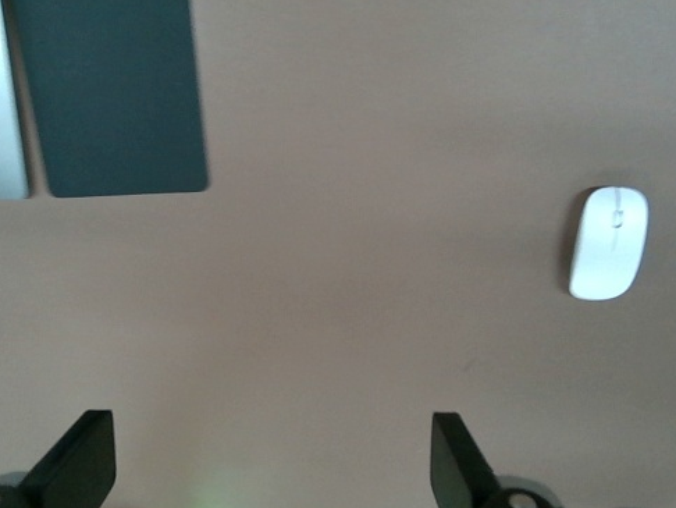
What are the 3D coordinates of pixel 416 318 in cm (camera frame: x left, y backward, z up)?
(-8.0, -56.2, -6.5)

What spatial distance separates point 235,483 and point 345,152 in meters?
0.41

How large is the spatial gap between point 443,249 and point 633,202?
17.5 cm

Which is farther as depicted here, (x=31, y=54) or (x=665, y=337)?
(x=665, y=337)

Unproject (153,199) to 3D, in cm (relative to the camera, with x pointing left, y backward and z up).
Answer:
(18.0, -51.5, 5.3)

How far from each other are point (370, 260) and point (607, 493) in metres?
0.40

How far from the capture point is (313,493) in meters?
0.64

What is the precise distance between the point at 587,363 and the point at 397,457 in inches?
9.03

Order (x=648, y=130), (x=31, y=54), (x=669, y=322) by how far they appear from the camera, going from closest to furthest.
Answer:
(x=31, y=54) → (x=648, y=130) → (x=669, y=322)

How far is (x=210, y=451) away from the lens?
617 mm

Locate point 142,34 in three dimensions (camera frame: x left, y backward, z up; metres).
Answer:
(0.174, -0.462, 0.195)

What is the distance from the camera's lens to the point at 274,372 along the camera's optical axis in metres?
0.58

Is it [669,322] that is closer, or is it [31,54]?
[31,54]

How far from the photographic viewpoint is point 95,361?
1.890 feet

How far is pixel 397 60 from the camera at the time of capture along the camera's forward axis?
1.561 ft

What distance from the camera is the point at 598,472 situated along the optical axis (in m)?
0.63

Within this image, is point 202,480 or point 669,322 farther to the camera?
point 202,480

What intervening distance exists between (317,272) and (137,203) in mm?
191

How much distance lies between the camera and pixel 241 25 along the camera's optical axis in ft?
1.52

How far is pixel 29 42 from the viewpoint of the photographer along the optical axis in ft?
1.51

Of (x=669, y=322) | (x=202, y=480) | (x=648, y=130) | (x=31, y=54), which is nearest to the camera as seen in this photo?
(x=31, y=54)

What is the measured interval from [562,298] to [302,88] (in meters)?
0.33

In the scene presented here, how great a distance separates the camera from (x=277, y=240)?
53.1 cm
